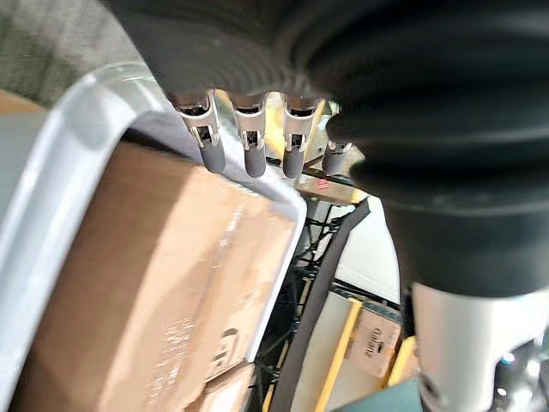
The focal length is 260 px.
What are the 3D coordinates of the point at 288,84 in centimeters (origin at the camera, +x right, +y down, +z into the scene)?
(0.2, -3.7, 7.5)

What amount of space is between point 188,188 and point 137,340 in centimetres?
9.4

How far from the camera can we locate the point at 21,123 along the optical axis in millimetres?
114

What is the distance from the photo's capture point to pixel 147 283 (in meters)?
0.144

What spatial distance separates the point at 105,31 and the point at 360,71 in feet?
2.142

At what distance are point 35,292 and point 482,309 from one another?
0.174 m

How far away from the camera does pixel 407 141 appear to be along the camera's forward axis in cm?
5.0

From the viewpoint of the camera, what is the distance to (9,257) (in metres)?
0.106

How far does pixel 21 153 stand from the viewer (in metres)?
0.107

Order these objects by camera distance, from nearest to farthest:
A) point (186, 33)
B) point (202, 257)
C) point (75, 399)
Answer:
1. point (186, 33)
2. point (75, 399)
3. point (202, 257)

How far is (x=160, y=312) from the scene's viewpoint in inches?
6.53

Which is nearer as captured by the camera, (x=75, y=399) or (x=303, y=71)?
(x=303, y=71)

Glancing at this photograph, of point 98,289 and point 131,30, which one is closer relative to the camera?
point 131,30

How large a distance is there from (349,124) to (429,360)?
62 millimetres

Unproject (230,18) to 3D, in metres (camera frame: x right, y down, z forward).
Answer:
(-0.010, -0.040, 0.053)

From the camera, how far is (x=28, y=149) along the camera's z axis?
0.108 m

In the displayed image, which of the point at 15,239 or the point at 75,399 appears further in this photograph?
the point at 75,399

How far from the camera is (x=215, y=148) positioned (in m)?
0.143

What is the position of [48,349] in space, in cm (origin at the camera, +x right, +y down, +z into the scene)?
(-12.8, 7.5, 14.1)

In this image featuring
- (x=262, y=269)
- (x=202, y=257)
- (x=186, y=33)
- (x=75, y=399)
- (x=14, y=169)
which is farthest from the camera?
(x=262, y=269)

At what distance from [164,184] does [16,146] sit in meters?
0.061

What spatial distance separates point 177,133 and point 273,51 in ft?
0.434

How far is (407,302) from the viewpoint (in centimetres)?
7.2
